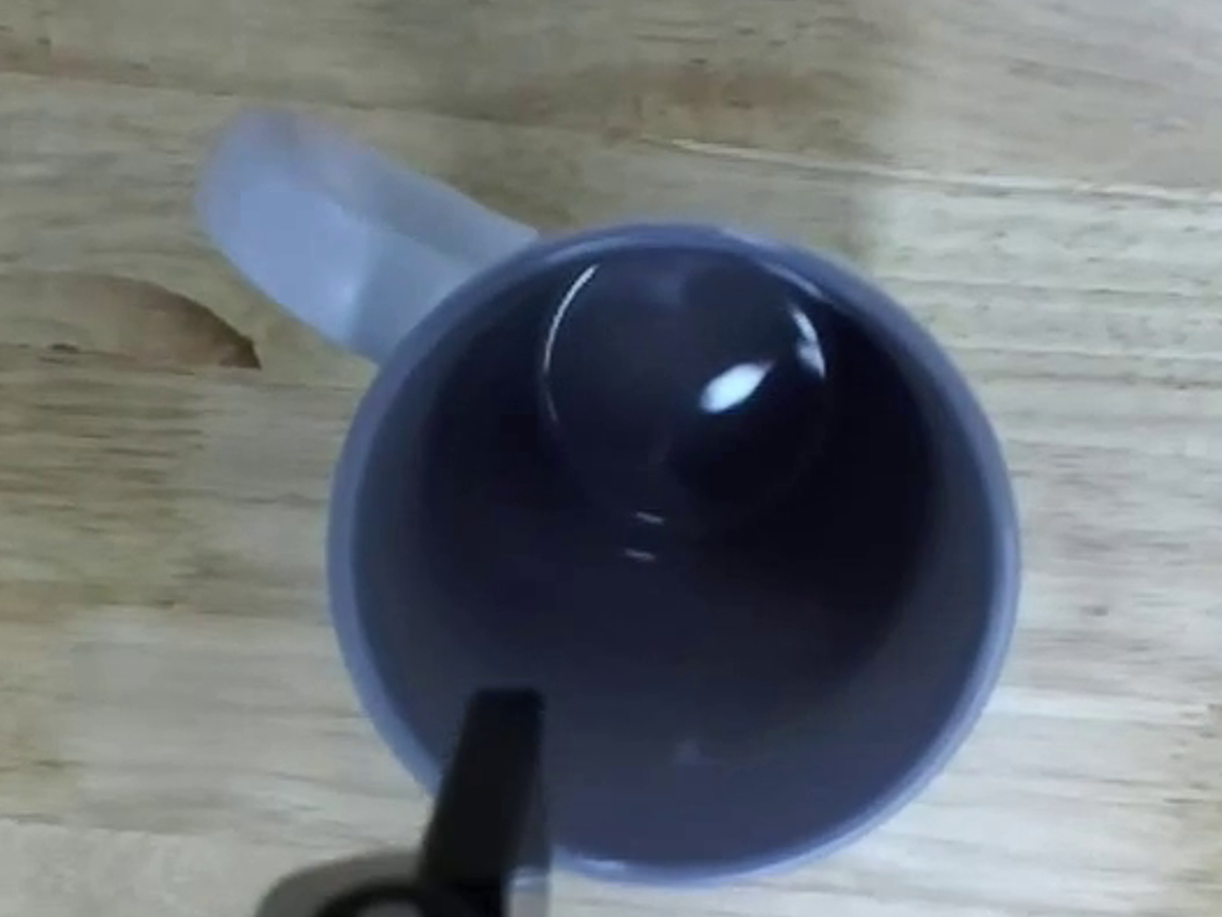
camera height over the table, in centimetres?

32.4 centimetres.

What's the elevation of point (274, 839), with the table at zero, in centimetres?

0.0 centimetres.

